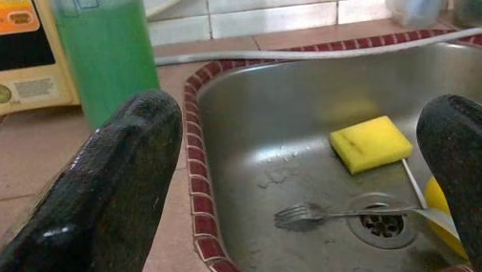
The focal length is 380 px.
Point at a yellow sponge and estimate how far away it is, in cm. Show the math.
Position in the image: (370, 144)
Endpoints: (339, 154), (402, 134)
Span in pixels = √((402 - 339)² + (154 - 134)²) = 66 px
True span ≈ 9.6 cm
Depth = focal length × true span / span in pixels = 380 × 9.6 / 66 = 55.3 cm
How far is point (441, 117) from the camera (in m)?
0.09
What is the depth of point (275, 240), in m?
0.44
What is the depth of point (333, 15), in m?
0.58
